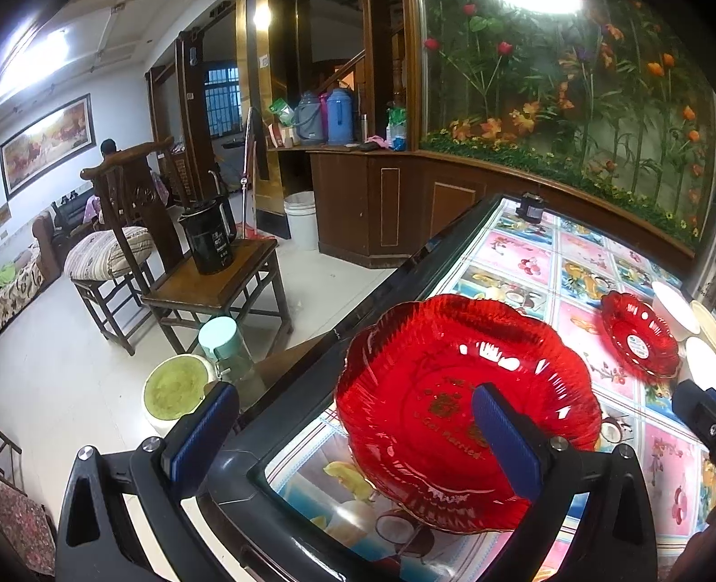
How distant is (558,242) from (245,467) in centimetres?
60.7

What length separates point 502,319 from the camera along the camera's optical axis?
0.826 ft

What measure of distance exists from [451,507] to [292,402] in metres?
0.147

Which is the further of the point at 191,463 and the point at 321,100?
the point at 321,100

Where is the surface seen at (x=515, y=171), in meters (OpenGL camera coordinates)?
(0.731, 0.562, -1.068)

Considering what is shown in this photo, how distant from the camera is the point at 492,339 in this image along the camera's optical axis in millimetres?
251

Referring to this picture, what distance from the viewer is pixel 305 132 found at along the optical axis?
1.518 m

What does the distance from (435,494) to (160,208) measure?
1.127 m

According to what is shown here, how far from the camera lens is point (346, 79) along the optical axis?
146.2 cm

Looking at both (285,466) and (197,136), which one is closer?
(285,466)

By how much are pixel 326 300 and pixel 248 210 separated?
127.8 centimetres

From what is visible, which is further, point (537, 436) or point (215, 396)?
point (215, 396)

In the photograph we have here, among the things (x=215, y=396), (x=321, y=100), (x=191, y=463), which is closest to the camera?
(x=191, y=463)

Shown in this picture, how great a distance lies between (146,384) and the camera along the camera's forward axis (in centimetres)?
60.9

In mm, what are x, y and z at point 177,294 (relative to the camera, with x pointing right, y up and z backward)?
(-596, -6, -783)

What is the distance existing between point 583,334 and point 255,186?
2.217 meters

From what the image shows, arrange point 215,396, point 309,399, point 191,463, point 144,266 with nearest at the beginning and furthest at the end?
point 191,463, point 215,396, point 309,399, point 144,266

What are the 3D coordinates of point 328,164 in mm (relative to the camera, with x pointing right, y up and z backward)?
(-171, 731, -1491)

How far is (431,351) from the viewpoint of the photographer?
0.250 m

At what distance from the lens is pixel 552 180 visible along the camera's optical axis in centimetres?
100.1

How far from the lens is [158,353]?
1.165 m

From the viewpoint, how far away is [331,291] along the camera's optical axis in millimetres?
1552

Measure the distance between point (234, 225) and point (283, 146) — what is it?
38.20 inches
